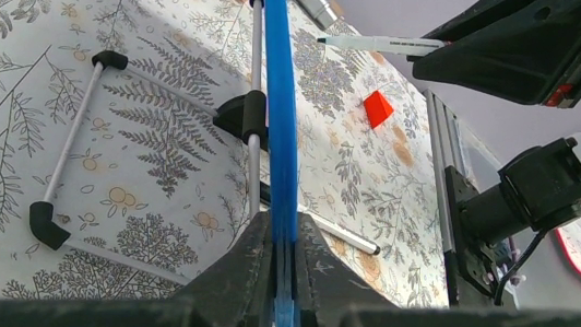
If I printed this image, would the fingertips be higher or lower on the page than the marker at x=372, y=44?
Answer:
Lower
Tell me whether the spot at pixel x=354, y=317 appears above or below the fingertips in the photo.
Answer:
Below
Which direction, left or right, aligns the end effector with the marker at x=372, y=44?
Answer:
Right
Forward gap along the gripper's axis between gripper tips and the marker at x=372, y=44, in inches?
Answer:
6.3in
